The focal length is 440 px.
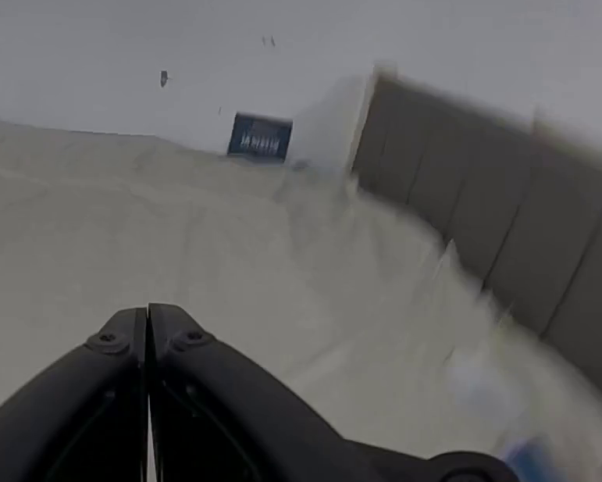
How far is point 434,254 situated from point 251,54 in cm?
73.4

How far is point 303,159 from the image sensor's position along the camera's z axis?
1371mm

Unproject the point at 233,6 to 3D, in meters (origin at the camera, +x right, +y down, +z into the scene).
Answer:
(-0.162, -0.631, 1.082)

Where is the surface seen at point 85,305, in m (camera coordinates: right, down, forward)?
(-0.245, 0.086, 0.482)

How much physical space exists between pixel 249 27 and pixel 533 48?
1170 mm

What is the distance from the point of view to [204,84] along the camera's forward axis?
3.796ft

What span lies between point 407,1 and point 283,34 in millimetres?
438

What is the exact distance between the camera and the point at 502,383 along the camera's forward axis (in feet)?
1.989

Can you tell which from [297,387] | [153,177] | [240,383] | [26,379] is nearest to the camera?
[240,383]

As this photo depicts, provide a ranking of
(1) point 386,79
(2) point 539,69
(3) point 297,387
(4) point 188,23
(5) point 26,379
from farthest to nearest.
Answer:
(2) point 539,69 → (1) point 386,79 → (4) point 188,23 → (3) point 297,387 → (5) point 26,379

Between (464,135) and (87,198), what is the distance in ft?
2.388

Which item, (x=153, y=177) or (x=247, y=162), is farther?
(x=247, y=162)

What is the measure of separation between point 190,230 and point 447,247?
1.609 ft

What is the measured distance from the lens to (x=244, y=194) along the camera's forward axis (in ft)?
3.139

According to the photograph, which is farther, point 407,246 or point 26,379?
point 407,246

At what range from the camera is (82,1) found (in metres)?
0.928

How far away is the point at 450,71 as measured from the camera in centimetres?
143.1

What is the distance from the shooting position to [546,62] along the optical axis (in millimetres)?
1597

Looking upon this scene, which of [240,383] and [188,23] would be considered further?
[188,23]

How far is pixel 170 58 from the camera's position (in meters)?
1.089

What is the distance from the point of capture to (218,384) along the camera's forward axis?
0.079 metres

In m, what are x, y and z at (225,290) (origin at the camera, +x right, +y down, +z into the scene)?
(-0.102, 0.071, 0.618)

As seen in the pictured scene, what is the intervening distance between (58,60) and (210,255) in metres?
0.754
